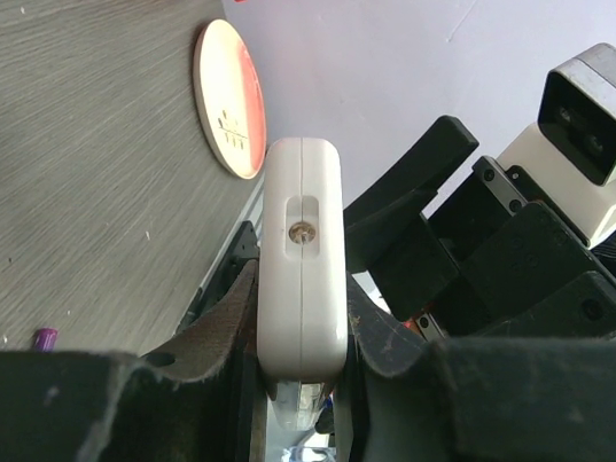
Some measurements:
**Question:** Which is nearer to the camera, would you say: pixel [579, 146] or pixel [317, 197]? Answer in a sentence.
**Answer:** Between pixel [579, 146] and pixel [317, 197], the one closer to the camera is pixel [317, 197].

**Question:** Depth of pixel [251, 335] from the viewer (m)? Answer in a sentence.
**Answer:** The range from the camera to pixel [251, 335] is 0.095 meters.

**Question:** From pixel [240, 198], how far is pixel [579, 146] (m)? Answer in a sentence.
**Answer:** A string stretched from pixel [240, 198] to pixel [579, 146] would measure 0.488 meters.

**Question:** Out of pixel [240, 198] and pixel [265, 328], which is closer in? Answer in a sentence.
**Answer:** Looking at pixel [240, 198] and pixel [265, 328], what sits nearer the lens is pixel [265, 328].

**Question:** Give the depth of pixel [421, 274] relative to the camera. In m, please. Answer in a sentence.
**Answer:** Seen from the camera, pixel [421, 274] lies at a depth of 0.225 meters.

